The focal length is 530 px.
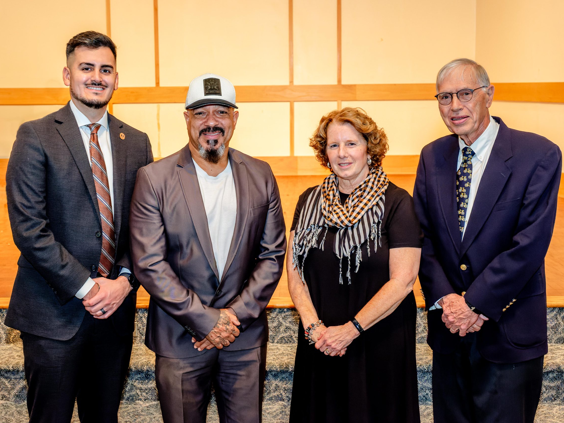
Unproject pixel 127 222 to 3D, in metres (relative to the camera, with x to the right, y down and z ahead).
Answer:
(-0.64, 0.05, 2.19)

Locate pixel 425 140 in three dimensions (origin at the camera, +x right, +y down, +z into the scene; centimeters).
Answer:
(205, -101, 754)

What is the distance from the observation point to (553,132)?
5.86 metres

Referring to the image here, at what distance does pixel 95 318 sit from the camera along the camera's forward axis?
210 cm

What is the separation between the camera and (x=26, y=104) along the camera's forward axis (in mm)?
7339

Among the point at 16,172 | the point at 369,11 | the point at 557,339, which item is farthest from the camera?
the point at 369,11

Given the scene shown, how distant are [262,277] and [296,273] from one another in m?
0.20

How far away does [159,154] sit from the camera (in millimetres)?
7572

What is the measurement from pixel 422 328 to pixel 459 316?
120cm

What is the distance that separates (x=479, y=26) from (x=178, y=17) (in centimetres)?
411

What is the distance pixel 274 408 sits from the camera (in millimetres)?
3037

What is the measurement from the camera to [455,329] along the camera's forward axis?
6.75 feet

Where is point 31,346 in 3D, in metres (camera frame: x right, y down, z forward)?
(-0.97, 0.52, 2.04)

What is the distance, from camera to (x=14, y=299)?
2092mm

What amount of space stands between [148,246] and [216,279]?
0.94 ft

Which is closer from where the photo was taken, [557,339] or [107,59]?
[107,59]

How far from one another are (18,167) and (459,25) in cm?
679

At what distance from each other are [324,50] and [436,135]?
1980 millimetres

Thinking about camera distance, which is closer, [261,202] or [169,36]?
[261,202]

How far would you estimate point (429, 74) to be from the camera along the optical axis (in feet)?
24.2

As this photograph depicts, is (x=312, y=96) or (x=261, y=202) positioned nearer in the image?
(x=261, y=202)

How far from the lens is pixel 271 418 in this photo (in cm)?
299

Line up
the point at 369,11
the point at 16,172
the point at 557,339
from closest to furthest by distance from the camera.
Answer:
the point at 16,172
the point at 557,339
the point at 369,11
